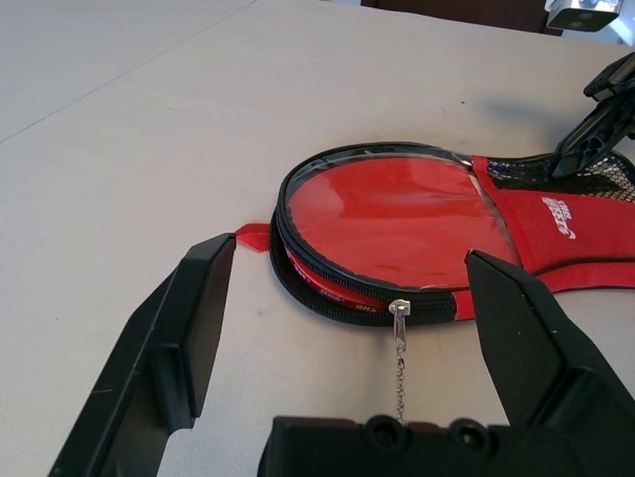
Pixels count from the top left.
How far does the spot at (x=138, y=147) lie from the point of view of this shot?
359 millimeters.
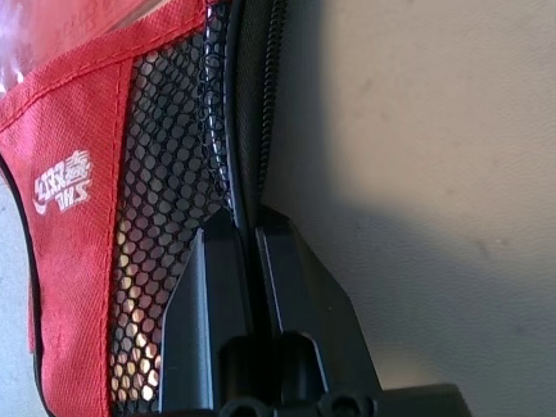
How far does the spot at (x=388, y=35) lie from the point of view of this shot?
128 millimeters.
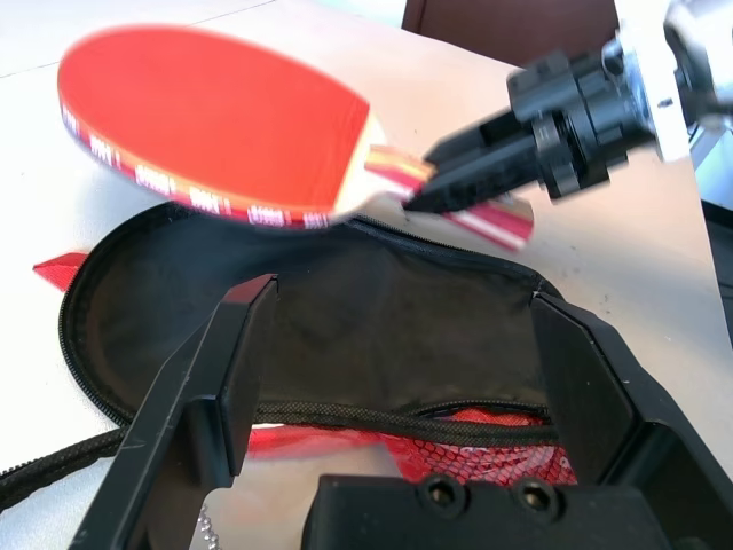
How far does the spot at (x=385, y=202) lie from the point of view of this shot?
342 millimeters.
